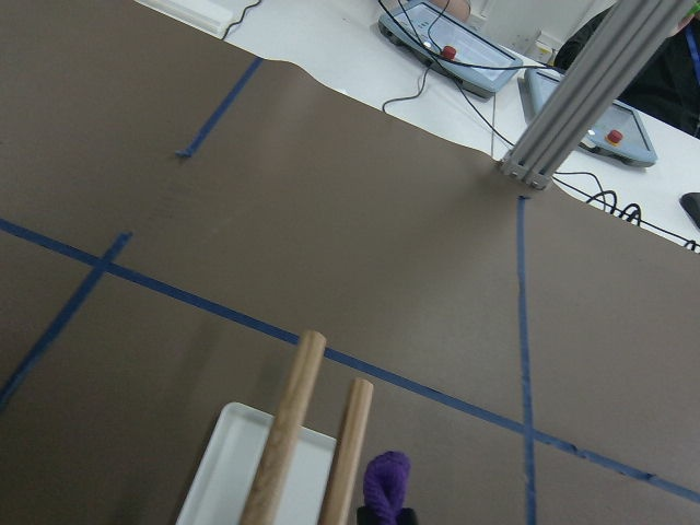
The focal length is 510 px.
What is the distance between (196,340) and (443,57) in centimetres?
86.4

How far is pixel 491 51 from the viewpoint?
115.3 cm

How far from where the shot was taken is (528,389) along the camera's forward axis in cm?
49.6

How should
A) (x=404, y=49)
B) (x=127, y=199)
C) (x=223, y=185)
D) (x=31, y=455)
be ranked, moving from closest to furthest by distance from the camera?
(x=31, y=455), (x=127, y=199), (x=223, y=185), (x=404, y=49)

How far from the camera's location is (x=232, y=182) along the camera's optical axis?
537 millimetres

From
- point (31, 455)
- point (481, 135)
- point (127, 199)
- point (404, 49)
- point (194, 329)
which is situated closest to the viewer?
point (31, 455)

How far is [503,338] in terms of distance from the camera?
52.7cm

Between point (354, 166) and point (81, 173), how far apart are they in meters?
0.297

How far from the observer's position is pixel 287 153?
23.40 inches

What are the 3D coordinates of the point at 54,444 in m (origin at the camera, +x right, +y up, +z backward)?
(-0.197, -0.119, -0.336)

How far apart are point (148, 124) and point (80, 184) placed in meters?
0.113

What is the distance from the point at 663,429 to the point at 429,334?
266 mm

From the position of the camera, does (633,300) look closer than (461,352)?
No

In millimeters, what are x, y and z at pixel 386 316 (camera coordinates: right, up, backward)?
(35, -50, -495)

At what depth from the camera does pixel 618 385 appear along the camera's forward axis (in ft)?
1.768

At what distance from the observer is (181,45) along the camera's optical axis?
0.654 metres

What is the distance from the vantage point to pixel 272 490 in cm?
24.2

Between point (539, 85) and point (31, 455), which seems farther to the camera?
point (539, 85)

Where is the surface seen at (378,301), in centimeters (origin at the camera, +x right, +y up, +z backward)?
(2.8, -3.6, -50.4)

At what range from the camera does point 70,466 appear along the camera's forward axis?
332 mm

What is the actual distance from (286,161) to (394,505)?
450mm

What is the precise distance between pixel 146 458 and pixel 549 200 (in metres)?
0.600

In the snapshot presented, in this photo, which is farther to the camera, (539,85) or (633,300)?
(539,85)
